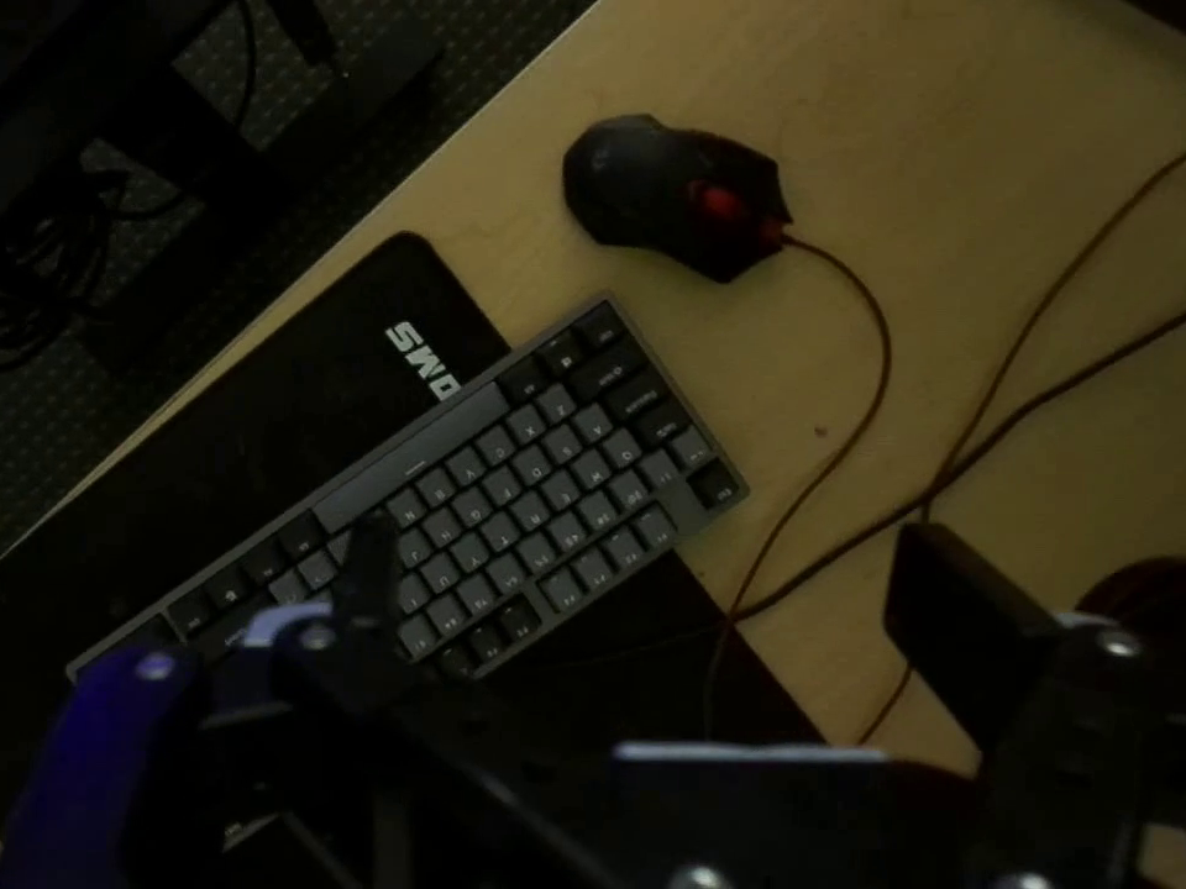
The computer mouse at (671, 189) appears at a camera distance of 45.8 cm.
From the image, the width of the computer mouse at (671, 189) is estimated at 6.2 cm.
Tip to tip, the computer mouse at (671, 189) measures about 11.8 cm.
